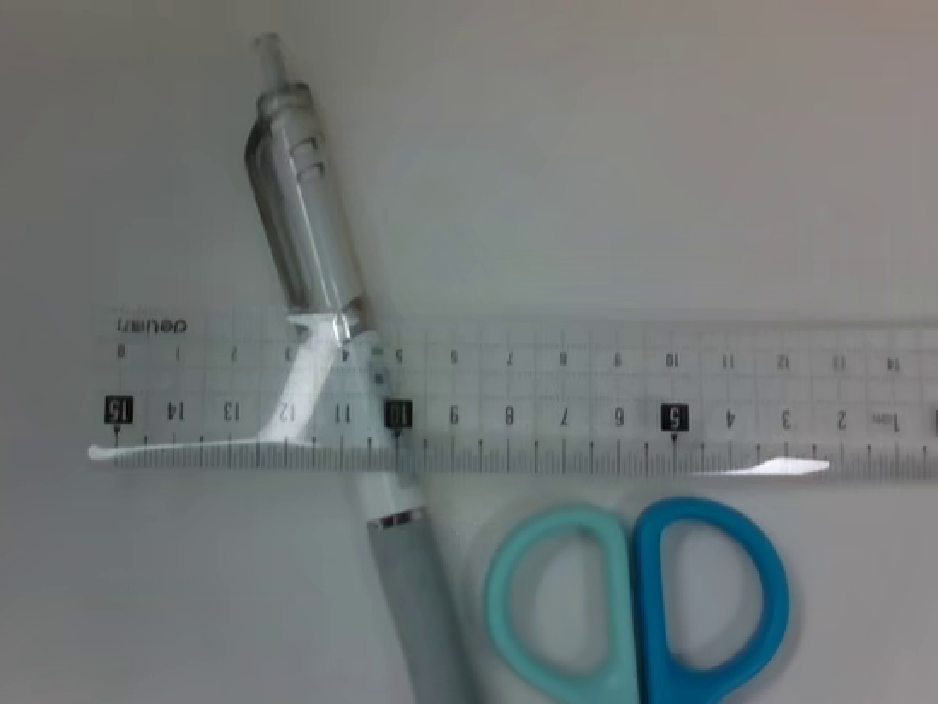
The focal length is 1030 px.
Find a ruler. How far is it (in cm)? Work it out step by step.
Pixel: (195, 388)
Endpoints: (512, 472), (515, 322)
Span in pixels = sqrt((515 - 512)^2 + (472 - 322)^2) = 150 px
Actual span ≈ 2.8 cm
Depth = focal length * actual span / span in pixels = 1030 * 2.8 / 150 = 19.2 cm
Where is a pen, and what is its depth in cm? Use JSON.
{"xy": [291, 171], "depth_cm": 19.5}
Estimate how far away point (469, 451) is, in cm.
19.3
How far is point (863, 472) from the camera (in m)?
0.189
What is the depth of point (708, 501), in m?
0.187
